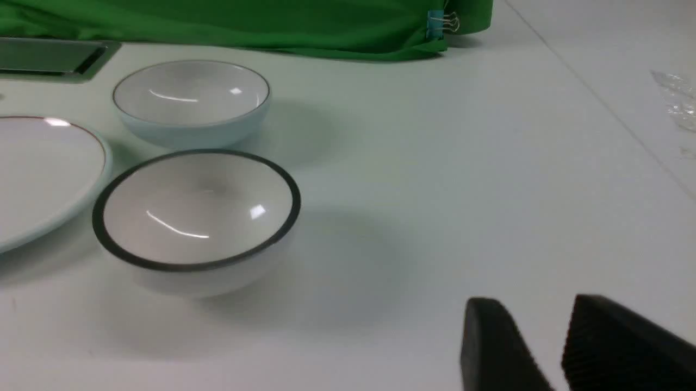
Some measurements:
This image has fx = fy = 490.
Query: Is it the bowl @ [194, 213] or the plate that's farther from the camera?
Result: the plate
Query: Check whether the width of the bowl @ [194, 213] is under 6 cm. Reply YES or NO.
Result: NO
